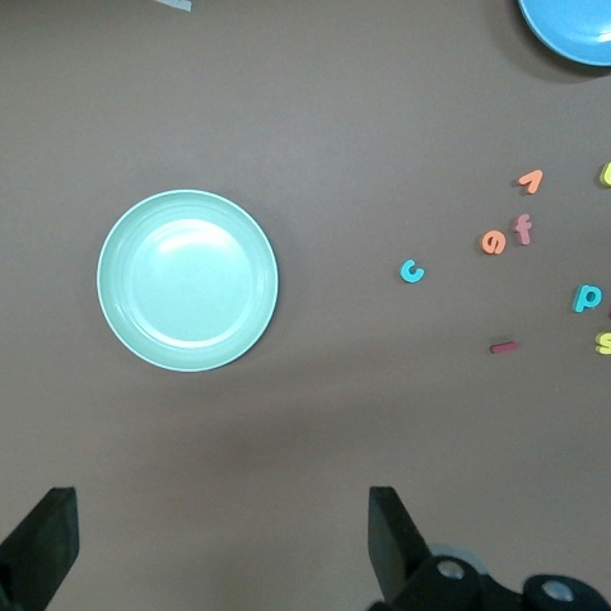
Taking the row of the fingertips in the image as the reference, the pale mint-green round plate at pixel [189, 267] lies above it.
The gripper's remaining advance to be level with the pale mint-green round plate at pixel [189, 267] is 0.40 m.
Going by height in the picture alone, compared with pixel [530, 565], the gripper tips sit higher.
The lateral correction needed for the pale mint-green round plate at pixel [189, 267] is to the left.
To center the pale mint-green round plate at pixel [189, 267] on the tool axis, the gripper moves 0.07 m left and 0.08 m up.
